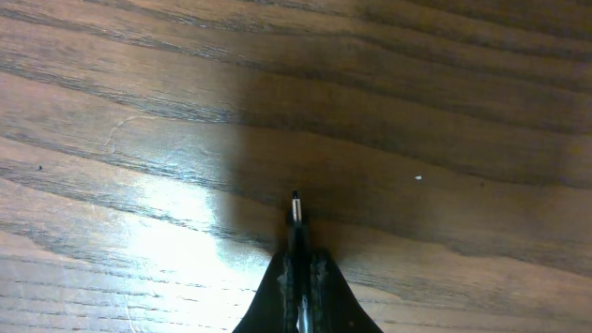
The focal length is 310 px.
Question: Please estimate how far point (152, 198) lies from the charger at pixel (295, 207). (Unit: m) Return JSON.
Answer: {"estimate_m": 0.043}

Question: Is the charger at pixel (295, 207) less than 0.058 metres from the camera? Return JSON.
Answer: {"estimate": false}

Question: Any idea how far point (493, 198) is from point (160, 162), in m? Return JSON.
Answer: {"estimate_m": 0.100}

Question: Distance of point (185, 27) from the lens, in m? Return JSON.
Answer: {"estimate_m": 0.077}

